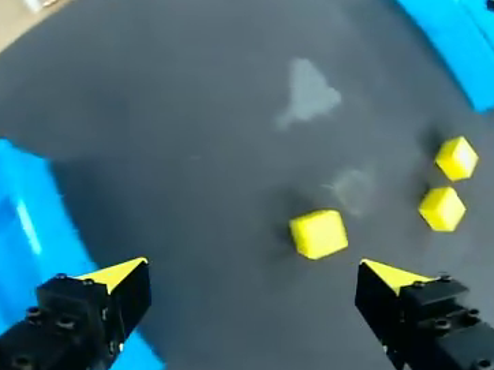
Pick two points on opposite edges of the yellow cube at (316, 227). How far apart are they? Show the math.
Physical span ≈ 3.6 cm
Opposite edges: (311, 211), (326, 256)
Span in the image = √((326 - 311)² + (256 - 211)²) = 47 px
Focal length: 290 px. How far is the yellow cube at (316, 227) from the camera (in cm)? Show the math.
Depth = focal length · physical span / span in the image = 290 · 3.6 / 47 = 22.2 cm
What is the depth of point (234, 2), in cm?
26.9
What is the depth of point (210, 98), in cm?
24.7
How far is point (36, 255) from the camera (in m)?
0.140
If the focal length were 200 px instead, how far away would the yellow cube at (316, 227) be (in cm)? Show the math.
Depth = focal length · physical span / span in the image = 200 · 3.6 / 47 = 15.3 cm
